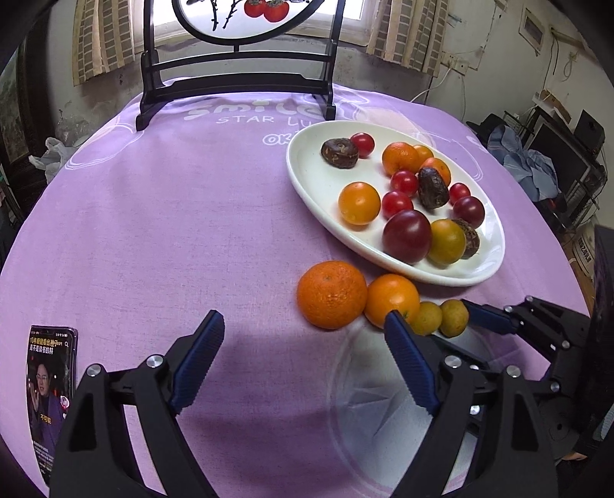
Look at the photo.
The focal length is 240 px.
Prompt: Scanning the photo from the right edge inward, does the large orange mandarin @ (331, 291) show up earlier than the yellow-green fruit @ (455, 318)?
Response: no

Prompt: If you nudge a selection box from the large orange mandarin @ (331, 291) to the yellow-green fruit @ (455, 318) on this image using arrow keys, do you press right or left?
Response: right

